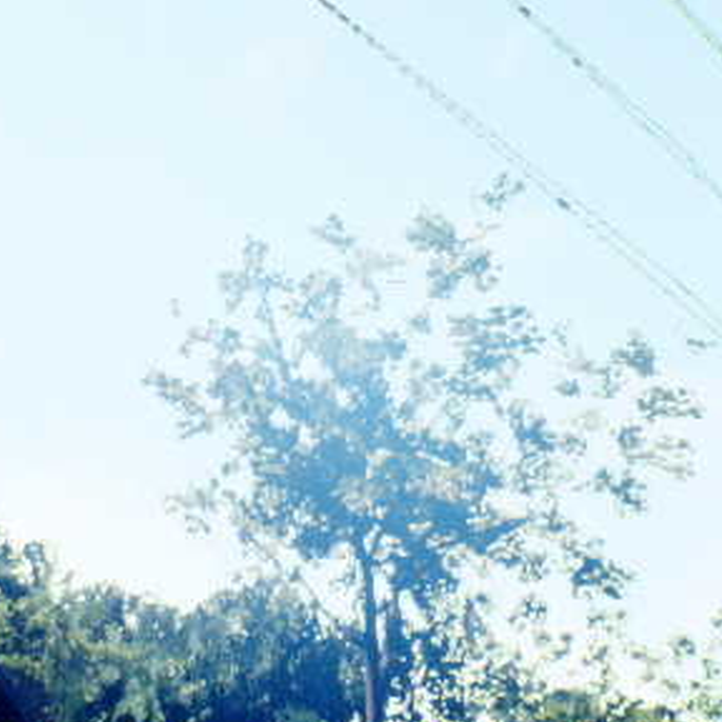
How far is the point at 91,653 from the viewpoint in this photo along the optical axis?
76.6 m

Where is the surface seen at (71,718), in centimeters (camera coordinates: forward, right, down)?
(6222, -2290, 2767)

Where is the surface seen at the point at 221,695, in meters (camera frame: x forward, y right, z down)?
(59.19, -10.48, 23.97)

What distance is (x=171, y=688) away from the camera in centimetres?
5810

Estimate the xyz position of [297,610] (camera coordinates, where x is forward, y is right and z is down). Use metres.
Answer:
(65.76, -5.60, 19.67)

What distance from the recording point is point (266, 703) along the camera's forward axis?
205ft

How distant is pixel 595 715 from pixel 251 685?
26379mm

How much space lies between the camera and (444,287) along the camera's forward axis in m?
23.2

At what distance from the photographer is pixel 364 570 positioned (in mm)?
26844

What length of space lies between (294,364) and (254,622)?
131 feet

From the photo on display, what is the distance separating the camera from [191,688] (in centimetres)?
5774

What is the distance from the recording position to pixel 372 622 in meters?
26.5

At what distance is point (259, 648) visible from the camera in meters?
63.6

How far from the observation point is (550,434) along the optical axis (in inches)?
980
